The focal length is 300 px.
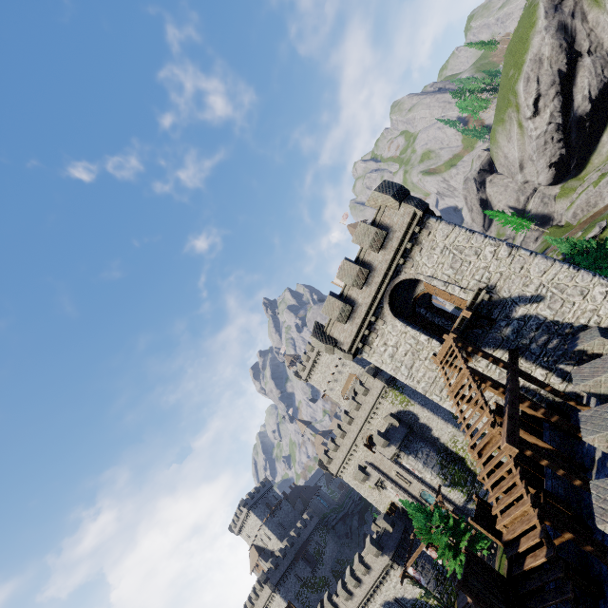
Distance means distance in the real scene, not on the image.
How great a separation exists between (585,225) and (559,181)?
665 inches

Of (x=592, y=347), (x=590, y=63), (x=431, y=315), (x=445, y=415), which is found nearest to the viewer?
(x=592, y=347)

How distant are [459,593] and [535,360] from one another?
3326 cm

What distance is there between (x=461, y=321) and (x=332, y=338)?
8010 mm

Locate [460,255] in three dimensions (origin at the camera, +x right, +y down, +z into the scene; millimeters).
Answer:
(8755, -2741, 17031)

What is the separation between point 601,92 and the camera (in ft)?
173

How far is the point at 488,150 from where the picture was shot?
7350 cm

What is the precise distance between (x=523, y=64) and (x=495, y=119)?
12.4m

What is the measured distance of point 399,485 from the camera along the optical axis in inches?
1729

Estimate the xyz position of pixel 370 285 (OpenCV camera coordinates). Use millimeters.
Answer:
(4248, -1175, 19281)

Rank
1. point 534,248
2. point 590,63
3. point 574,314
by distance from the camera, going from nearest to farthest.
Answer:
point 574,314, point 590,63, point 534,248

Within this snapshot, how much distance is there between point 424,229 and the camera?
1777 cm

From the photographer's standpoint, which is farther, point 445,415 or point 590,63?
point 590,63

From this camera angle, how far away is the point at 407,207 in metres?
17.8

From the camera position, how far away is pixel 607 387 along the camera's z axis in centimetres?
1062

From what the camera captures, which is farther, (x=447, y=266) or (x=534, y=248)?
(x=534, y=248)

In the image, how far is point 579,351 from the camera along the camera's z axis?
13.2 metres

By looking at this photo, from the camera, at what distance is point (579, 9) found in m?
51.6

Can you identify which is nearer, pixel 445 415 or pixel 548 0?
pixel 445 415

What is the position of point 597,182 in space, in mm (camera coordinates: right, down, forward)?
(50011, -20669, 51875)

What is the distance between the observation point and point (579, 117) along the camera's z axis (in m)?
54.5

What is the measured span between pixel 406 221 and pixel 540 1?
68124 mm

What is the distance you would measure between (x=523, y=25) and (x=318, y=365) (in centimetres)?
7593
